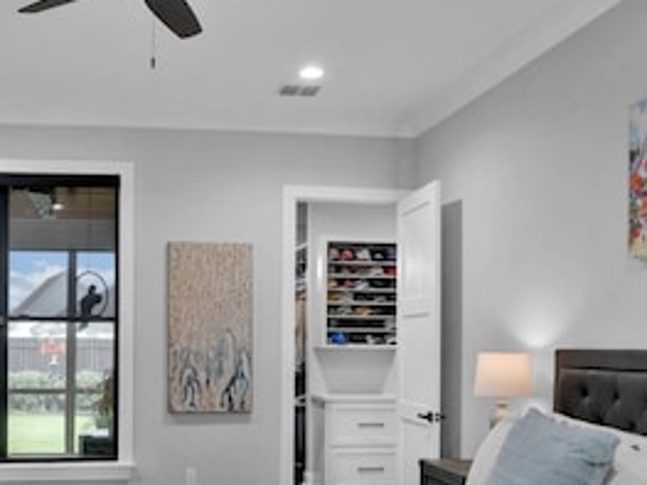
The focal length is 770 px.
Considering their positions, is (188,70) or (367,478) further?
(367,478)

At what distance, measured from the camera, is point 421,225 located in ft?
15.7

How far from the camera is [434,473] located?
12.6ft

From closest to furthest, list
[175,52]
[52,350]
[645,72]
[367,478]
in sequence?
[645,72]
[175,52]
[52,350]
[367,478]

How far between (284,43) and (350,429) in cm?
342

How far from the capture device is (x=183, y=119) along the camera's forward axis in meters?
4.95

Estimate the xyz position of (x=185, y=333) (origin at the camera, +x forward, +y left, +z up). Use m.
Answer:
(4.79, 0.88, -0.58)

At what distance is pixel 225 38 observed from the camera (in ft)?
12.5

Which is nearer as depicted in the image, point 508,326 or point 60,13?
point 60,13

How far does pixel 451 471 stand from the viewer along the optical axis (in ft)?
12.1

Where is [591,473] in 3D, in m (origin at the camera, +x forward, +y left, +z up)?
(2.51, -0.81, -0.72)

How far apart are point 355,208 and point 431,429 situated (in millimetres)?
2757

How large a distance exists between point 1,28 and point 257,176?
77.7 inches

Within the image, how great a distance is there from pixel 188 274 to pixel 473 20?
85.6 inches

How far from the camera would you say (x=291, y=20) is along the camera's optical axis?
3.67 meters

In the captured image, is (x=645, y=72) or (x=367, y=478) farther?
(x=367, y=478)

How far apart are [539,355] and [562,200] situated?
2.31 ft

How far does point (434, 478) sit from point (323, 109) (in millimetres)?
2334

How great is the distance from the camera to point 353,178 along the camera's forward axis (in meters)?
5.30

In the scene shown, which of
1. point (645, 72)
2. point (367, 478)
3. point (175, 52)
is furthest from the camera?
point (367, 478)

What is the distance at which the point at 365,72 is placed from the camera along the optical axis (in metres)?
4.40

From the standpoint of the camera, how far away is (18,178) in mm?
4756

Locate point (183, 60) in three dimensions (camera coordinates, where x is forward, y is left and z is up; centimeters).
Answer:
(406, 74, 93)
